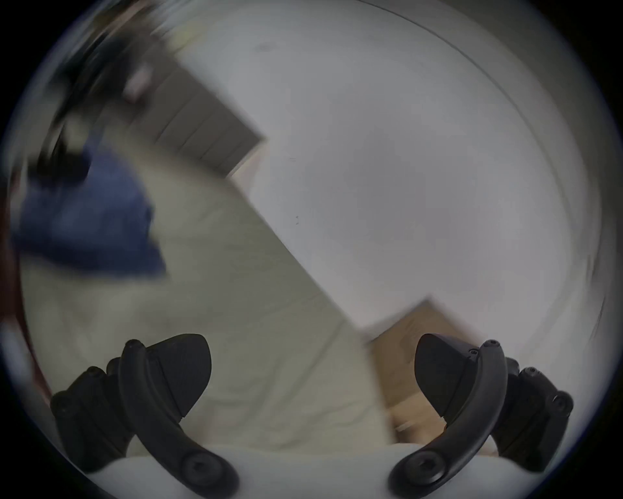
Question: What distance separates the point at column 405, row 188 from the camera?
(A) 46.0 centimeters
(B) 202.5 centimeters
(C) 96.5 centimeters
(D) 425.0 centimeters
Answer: (C)

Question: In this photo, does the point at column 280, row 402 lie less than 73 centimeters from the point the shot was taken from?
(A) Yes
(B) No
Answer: (A)

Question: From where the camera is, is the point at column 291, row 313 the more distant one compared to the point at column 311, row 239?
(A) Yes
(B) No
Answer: (B)

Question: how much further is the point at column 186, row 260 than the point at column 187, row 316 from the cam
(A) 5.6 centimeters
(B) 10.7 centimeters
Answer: (B)

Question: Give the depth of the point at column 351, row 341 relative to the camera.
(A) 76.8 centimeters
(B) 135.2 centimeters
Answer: (A)

